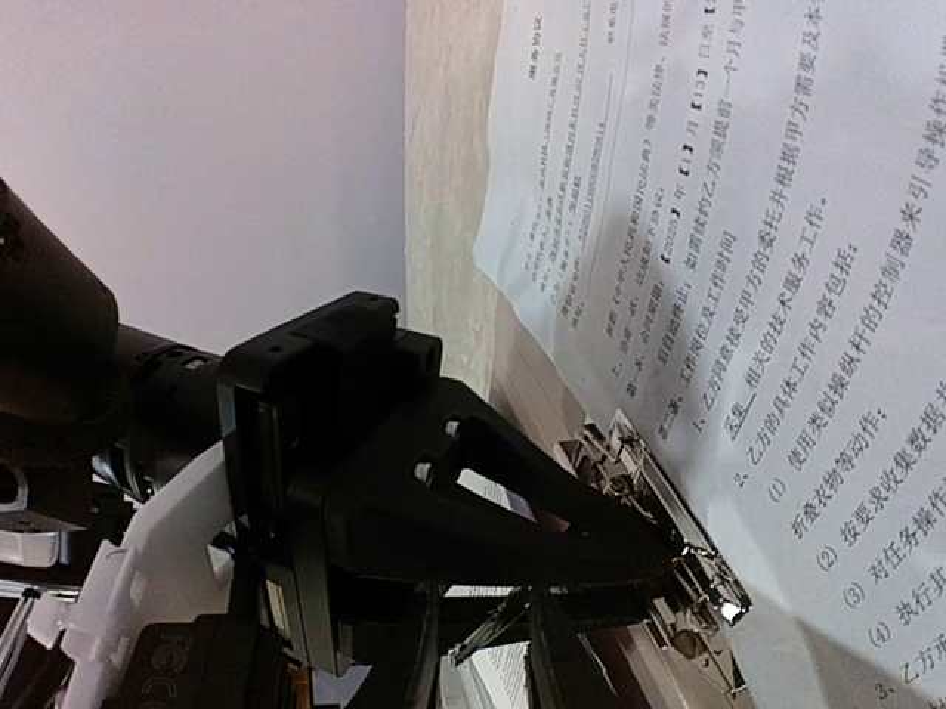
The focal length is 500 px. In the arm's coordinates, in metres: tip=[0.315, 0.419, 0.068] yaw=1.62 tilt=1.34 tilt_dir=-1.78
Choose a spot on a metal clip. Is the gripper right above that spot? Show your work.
Metal clip: at (701, 598)
Spot straight below the gripper: (705, 556)
Gap right in the image ≈ 0.001 m
Gap up in the image ≈ -0.013 m
Image right, in the arm's axes = (cos(yaw), sin(yaw)) = (cos(1.62), sin(1.62)) = (-0.049, 0.999)
Image up, in the arm's axes = (-sin(yaw), cos(yaw)) = (-0.999, -0.049)
Move = gap right × image right + gap up × image up = 0.001 × (-0.049, 0.999) + (-0.013) × (-0.999, -0.049) = (0.013, 0.002) m
New position = tip + move = (0.315, 0.419) + (0.013, 0.002) = (0.328, 0.421) m
Distance to move = √(0.013² + 0.002²) = 0.013 m
Lined up (within 0.02 m)? 0.013 < 0.02, so yes
